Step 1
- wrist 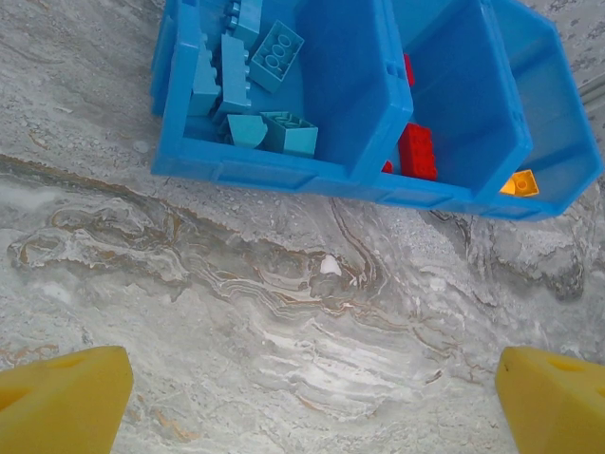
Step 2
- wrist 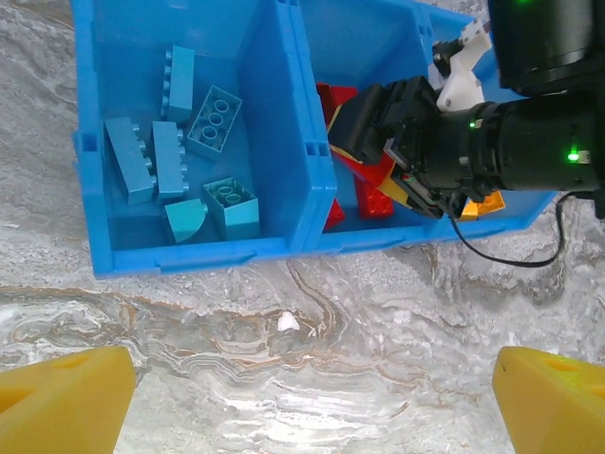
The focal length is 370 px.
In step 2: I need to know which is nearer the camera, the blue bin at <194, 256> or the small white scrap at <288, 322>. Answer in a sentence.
The blue bin at <194, 256> and the small white scrap at <288, 322> differ in depth, and the closer of them is the blue bin.
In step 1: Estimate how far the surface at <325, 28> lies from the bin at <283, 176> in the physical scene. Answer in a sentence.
The actual distance between the bin at <283, 176> and the surface at <325, 28> is close to 16.2 cm.
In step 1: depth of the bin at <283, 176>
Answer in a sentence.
The camera sees the bin at <283, 176> at a depth of 27.4 cm.
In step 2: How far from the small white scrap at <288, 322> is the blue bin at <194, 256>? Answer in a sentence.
distance from the blue bin at <194, 256> to the small white scrap at <288, 322> is roughly 11.9 cm
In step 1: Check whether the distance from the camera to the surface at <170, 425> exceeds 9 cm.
yes
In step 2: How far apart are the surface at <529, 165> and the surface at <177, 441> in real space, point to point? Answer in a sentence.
A straight line from the surface at <529, 165> to the surface at <177, 441> would be 31.0 cm long.
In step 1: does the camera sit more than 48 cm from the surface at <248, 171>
no
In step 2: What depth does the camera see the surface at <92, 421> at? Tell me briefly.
The depth of the surface at <92, 421> is 7.8 cm.
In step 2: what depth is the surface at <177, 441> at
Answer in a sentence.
The camera is separated from the surface at <177, 441> by 28.5 cm.
